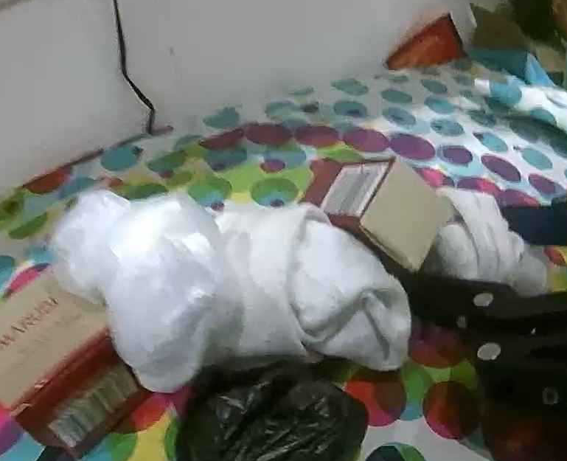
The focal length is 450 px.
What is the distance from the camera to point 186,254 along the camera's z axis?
0.116m

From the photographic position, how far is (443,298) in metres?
0.152

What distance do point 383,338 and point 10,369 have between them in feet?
0.380

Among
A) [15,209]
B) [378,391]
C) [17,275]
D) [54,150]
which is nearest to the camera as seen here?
[378,391]

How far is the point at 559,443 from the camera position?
0.138 m

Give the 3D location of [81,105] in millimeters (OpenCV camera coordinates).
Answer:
(-116, -80, 247)

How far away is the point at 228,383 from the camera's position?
0.405 ft

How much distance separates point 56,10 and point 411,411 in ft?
0.838

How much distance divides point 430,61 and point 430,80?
0.036m

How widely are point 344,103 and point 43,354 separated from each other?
0.260m

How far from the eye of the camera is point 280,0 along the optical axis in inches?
11.04

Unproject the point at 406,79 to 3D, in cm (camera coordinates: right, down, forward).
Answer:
(10.2, -12.7, 35.1)

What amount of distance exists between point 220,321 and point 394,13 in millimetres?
319

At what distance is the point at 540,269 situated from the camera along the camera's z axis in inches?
7.05

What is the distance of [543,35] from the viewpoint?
1.280 ft

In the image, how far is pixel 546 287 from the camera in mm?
179

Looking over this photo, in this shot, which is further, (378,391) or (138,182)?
(138,182)

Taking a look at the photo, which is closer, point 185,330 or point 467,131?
point 185,330

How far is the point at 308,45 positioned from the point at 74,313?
26.3 cm

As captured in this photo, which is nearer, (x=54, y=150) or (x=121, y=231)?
(x=121, y=231)

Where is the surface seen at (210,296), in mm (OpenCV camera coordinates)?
(-19, 17, 117)

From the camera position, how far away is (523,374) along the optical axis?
10.3 cm

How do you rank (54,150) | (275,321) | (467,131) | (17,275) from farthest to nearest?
1. (467,131)
2. (54,150)
3. (17,275)
4. (275,321)
